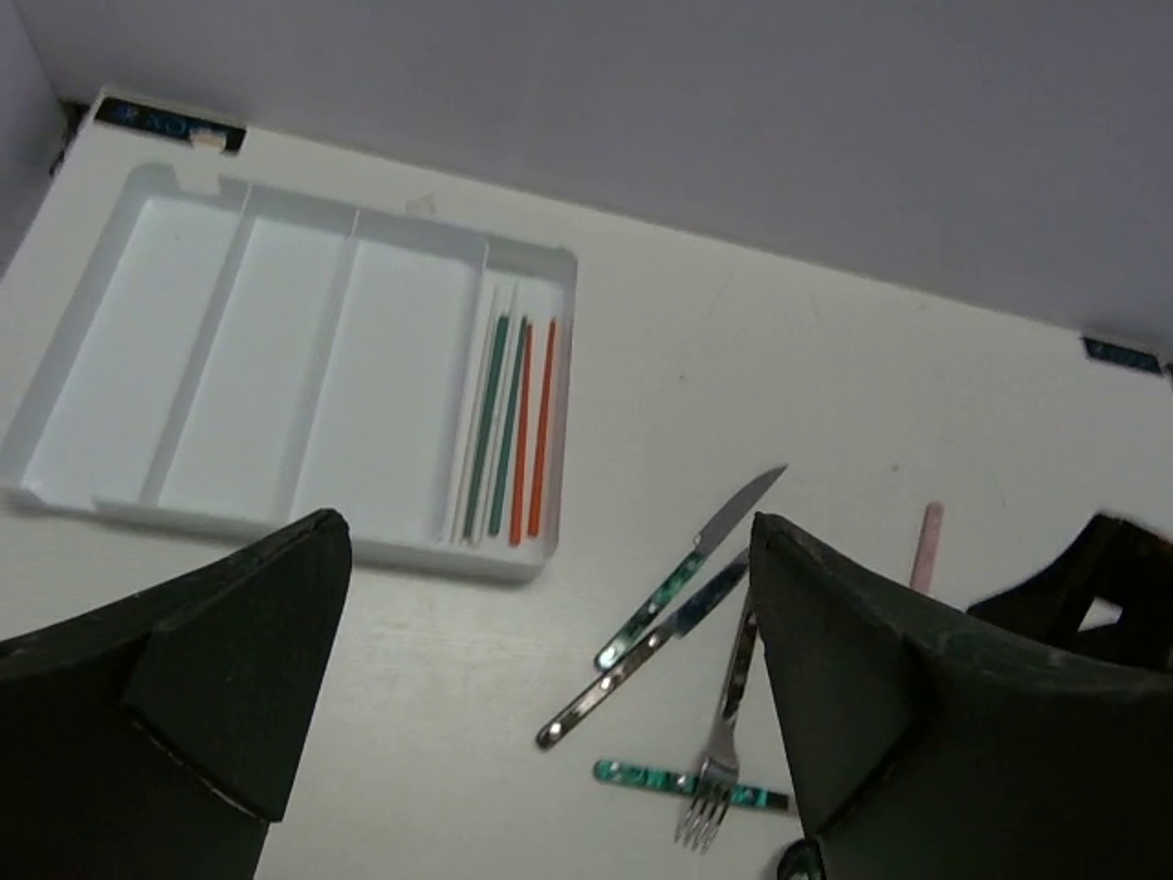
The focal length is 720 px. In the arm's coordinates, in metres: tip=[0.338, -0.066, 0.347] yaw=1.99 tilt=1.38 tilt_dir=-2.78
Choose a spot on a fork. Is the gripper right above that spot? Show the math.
Fork: pixel (719, 770)
Spot straight below the gripper: (405, 722)
Offset right in the image ≈ 0.204 m
Offset up in the image ≈ -0.023 m
Image right, in the arm's axes = (cos(yaw), sin(yaw)) = (cos(1.99), sin(1.99)) = (-0.407, 0.913)
Image up, in the arm's axes = (-sin(yaw), cos(yaw)) = (-0.913, -0.407)
Move = offset right * image right + offset up * image up = 0.204 * (-0.407, 0.913) + (-0.023) * (-0.913, -0.407) = (-0.062, 0.196) m
Goal = tip + move = (0.338, -0.066) + (-0.062, 0.196) = (0.276, 0.130) m
Length of the move = sqrt((-0.062)^2 + 0.196^2) = 0.206 m
Lined up (within 0.02 m)? 0.206 >= 0.02, so no
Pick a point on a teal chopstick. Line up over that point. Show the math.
Teal chopstick: pixel (510, 407)
Spot straight below the gripper: (405, 722)
Offset right in the image ≈ 0.053 m
Offset up in the image ≈ 0.228 m
Image right, in the arm's axes = (cos(yaw), sin(yaw)) = (cos(1.99), sin(1.99)) = (-0.407, 0.913)
Image up, in the arm's axes = (-sin(yaw), cos(yaw)) = (-0.913, -0.407)
Move = offset right * image right + offset up * image up = 0.053 * (-0.407, 0.913) + 0.228 * (-0.913, -0.407) = (-0.230, -0.044) m
Goal = tip + move = (0.338, -0.066) + (-0.230, -0.044) = (0.108, -0.110) m
Length of the move = sqrt((-0.230)^2 + (-0.044)^2) = 0.234 m
Lined up before moving (within 0.02 m)? 0.234 >= 0.02, so no
